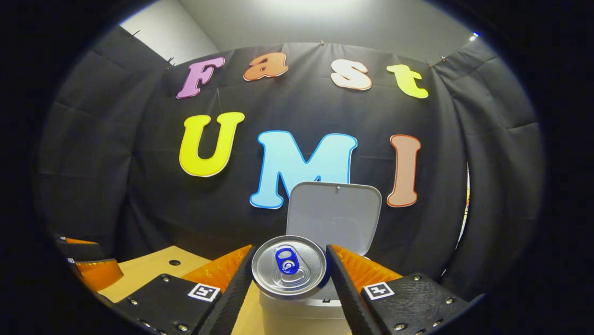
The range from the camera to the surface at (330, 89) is 61.1 cm.
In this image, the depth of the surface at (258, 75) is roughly 67.1 cm.
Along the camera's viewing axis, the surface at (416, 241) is 50.7 cm out.
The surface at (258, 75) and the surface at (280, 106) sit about 26.0 cm from each other.
